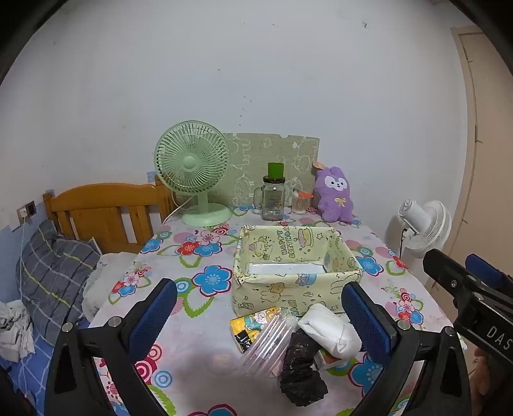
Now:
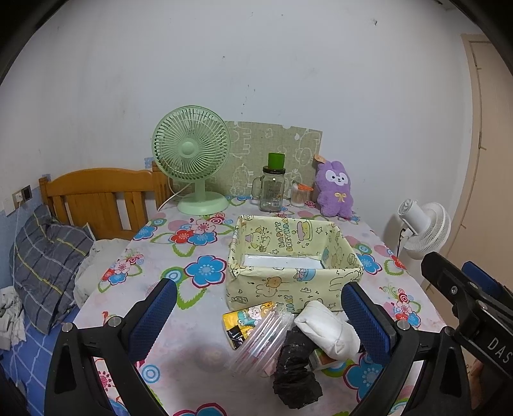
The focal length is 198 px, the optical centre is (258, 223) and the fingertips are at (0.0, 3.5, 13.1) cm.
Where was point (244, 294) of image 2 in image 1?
[249, 300]
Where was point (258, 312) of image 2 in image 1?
[264, 317]
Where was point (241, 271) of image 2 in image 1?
[246, 279]
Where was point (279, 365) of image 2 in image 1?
[285, 365]
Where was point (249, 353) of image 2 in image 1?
[256, 355]
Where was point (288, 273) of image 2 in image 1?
[291, 278]
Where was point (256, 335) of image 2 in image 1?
[262, 338]
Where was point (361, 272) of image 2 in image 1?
[361, 274]
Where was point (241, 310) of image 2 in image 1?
[247, 316]
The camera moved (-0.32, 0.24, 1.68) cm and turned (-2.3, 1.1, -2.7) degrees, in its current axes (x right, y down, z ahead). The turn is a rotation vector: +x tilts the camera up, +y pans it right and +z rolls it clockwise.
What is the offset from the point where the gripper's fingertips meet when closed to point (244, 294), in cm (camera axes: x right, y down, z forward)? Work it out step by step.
In image 1: (249, 300)
Lens distortion: small
Without the rotation = (249, 300) rotated by (2.3, -1.1, 2.7) degrees = (242, 290)
Disparity in y = 290 − 294 = -4 px, too small to triangulate
Depth ≈ 26.3 cm
Right of the camera ≈ -2.0 cm
Down from the camera ≈ 9.9 cm
Offset = (right, down, depth) − fingertips = (-2.0, 9.9, 26.3) − (0.0, 3.5, 13.1) = (-2.0, 6.4, 13.2) cm
Is that point where the fingertips would close? no
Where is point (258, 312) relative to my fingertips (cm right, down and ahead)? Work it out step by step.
In image 1: (264, 317)
Lens distortion: small
Without the rotation = (264, 317) rotated by (2.3, -1.1, 2.7) degrees = (256, 308)
Disparity in y = 308 − 312 = -4 px, too small to triangulate
Depth ≈ 24.9 cm
Right of the camera ≈ 0.1 cm
Down from the camera ≈ 12.1 cm
Offset = (right, down, depth) − fingertips = (0.1, 12.1, 24.9) − (0.0, 3.5, 13.1) = (0.1, 8.6, 11.8) cm
Is that point where the fingertips would close? no
